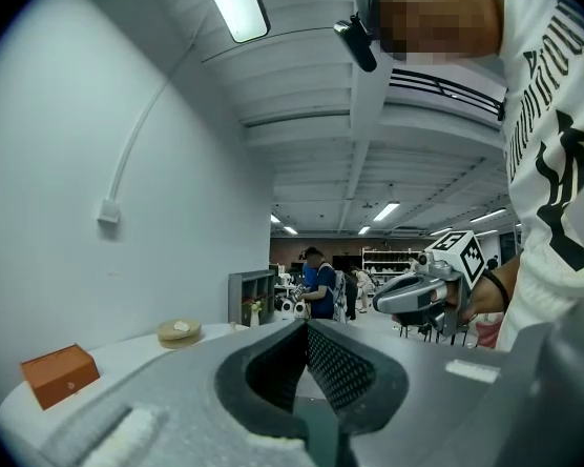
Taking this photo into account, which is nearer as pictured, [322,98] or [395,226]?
[322,98]

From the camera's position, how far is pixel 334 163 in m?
2.331

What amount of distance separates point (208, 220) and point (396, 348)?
1.347 metres

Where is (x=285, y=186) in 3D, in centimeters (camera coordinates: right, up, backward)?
(-14.7, 98.7, -329.1)

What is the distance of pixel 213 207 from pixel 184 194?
0.313m

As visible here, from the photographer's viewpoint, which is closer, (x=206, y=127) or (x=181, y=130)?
(x=181, y=130)

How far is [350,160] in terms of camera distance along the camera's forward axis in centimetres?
220.5

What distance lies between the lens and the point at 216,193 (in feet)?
4.202

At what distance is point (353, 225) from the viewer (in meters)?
4.487

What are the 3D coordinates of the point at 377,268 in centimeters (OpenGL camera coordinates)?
(260.0, -105.5, -436.3)

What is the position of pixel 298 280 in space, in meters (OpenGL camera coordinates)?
(0.188, -1.329, -4.374)

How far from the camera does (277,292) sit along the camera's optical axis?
14.592 ft

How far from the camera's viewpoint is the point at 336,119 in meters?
1.442

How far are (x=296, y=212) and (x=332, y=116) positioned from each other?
10.161 ft

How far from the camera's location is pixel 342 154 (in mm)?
2084

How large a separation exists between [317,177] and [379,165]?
1082mm

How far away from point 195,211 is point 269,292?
1463mm

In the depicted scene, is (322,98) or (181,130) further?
(322,98)

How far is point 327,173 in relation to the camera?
2640 millimetres

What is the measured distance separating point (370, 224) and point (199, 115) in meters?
4.470

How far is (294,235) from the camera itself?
201.38 inches

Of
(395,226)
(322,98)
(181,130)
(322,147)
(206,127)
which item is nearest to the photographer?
(181,130)

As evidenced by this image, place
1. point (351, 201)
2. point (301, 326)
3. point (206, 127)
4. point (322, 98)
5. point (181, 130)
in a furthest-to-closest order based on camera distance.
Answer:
1. point (351, 201)
2. point (322, 98)
3. point (206, 127)
4. point (181, 130)
5. point (301, 326)
